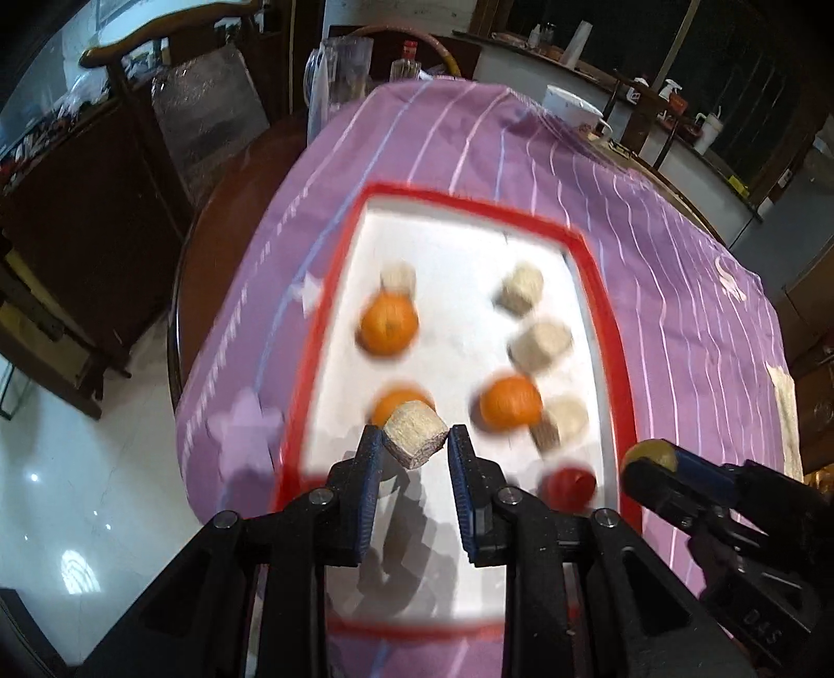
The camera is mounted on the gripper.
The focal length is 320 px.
The horizontal direction the beige block @ [415, 433] must move in the image to reach the red fruit @ [568, 485] is right.
the depth move for the red-rimmed white tray @ [471, 200] to reach the red fruit @ [568, 485], relative to the camera, is closer
Relative to the red-rimmed white tray @ [471, 200], the beige block @ [415, 433] in camera depth is closer.
